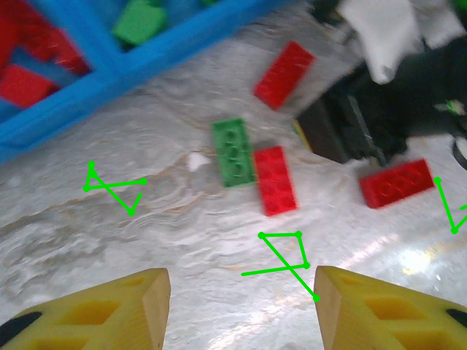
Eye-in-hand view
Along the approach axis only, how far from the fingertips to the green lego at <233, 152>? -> 189 mm.
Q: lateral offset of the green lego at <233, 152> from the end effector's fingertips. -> 7 mm left.
